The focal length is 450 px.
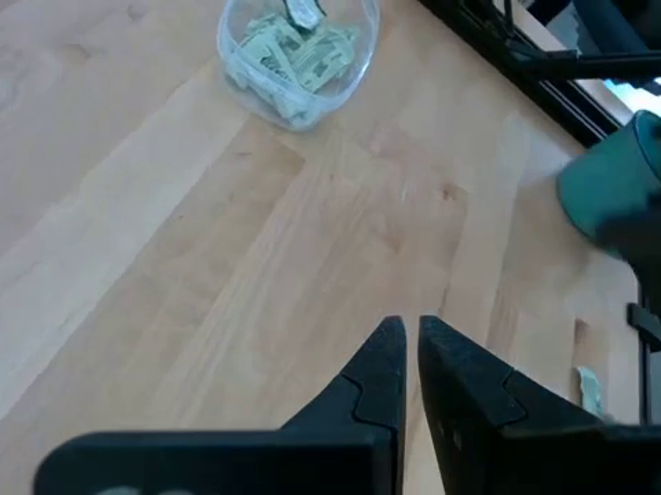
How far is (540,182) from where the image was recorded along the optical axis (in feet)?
1.469

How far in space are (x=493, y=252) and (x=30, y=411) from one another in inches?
12.84

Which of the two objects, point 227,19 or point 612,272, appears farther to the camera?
point 612,272

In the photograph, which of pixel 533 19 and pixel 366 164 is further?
pixel 533 19

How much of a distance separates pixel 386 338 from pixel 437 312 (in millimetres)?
240

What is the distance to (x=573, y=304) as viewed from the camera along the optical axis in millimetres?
395

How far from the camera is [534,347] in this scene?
35.1 centimetres

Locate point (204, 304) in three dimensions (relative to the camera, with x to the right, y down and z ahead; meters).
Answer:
(-0.068, 0.031, 0.250)

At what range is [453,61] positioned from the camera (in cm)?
46.0

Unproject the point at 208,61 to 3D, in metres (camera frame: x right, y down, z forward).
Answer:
(-0.083, -0.129, 0.316)

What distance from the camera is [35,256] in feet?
0.735

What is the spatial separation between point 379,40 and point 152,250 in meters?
0.292

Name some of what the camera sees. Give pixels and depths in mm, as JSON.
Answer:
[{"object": "bin", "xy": [298, 55], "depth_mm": 328}]

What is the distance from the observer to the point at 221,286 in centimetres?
25.8

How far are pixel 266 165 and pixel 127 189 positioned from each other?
0.286 ft

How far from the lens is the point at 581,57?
46.5cm

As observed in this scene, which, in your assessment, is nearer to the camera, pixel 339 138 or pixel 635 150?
pixel 339 138

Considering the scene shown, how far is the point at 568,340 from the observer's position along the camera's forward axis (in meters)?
0.373
